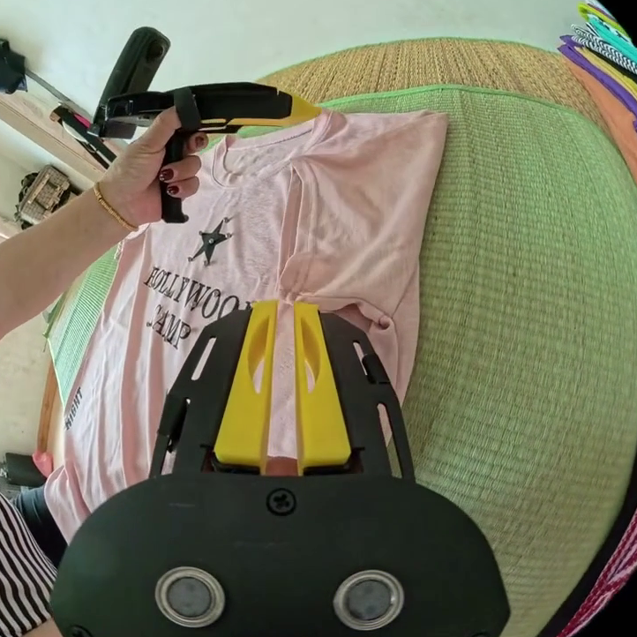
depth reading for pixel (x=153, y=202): 16.7 cm
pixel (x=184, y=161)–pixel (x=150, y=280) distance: 21.9 cm
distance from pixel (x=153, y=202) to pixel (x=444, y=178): 24.6 cm
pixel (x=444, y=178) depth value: 16.9 cm
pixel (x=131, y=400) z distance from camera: 23.3 cm
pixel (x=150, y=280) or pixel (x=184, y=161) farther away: Pixel (x=150, y=280)
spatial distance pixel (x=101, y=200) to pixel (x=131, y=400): 22.7 cm
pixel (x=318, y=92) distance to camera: 29.3 cm
